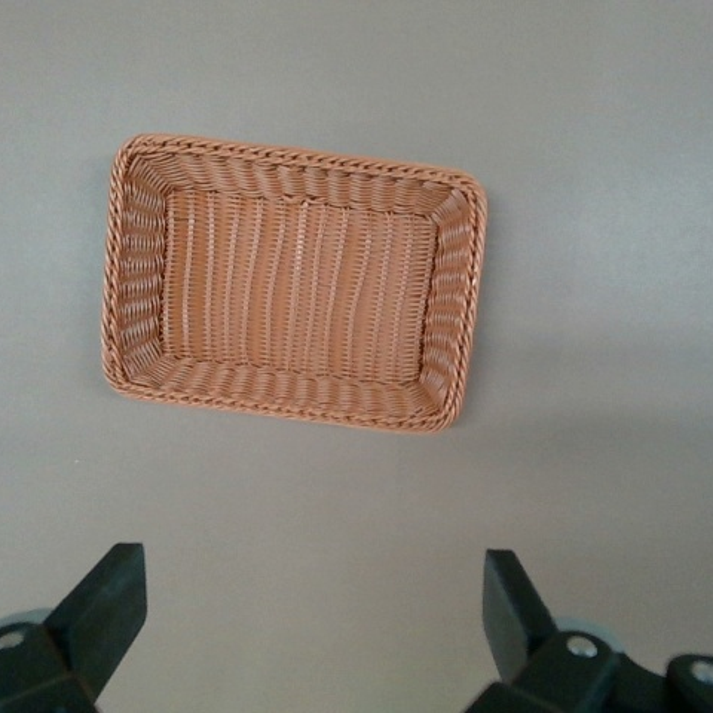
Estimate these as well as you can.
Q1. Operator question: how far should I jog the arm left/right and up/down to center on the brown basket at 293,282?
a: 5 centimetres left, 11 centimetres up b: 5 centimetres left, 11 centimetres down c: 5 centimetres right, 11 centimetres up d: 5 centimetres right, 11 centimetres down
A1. a

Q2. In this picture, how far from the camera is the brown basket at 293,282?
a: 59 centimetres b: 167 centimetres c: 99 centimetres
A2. a

